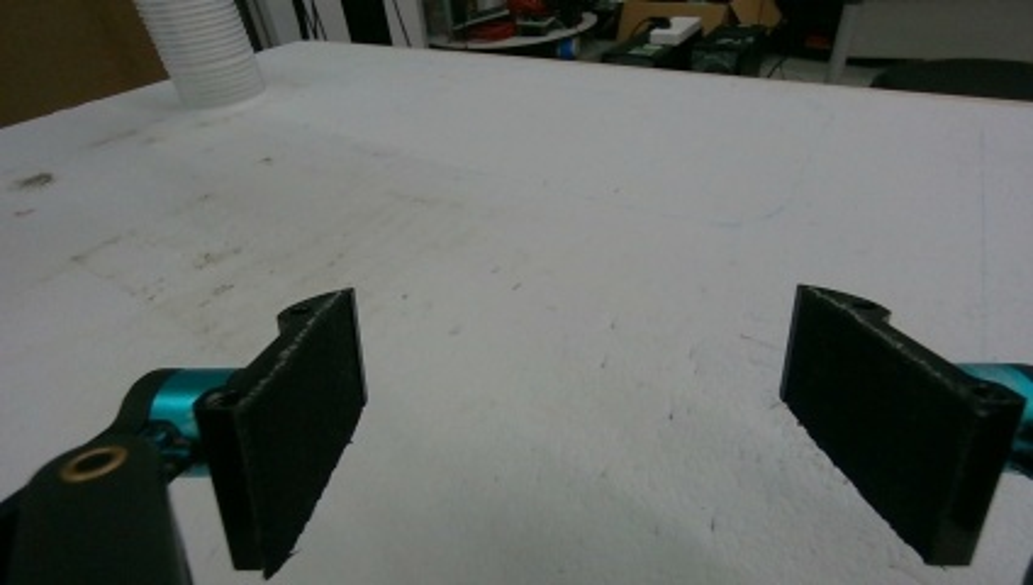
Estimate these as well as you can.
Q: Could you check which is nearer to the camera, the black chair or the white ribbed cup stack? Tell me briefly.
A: The white ribbed cup stack is closer to the camera.
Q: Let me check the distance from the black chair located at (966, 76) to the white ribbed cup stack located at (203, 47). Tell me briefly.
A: 44.7 in
